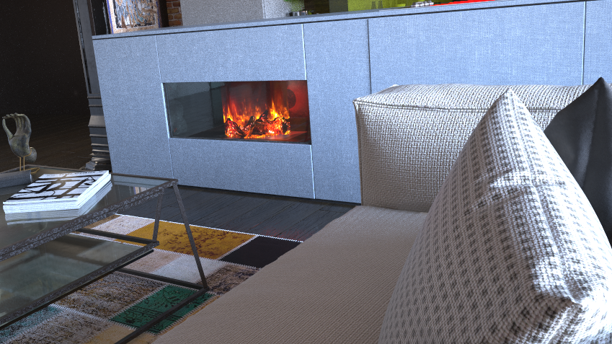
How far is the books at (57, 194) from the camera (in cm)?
194.8
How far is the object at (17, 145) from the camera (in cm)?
229.1
